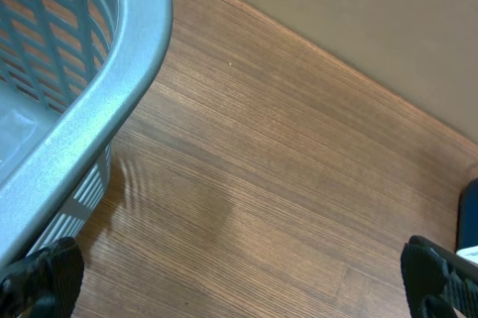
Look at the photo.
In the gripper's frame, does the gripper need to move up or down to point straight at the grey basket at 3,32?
Up.
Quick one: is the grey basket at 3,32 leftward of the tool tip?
Yes.
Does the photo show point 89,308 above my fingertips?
No.
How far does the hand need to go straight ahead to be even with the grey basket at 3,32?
18.4 cm.
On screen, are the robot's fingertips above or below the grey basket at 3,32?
Below.
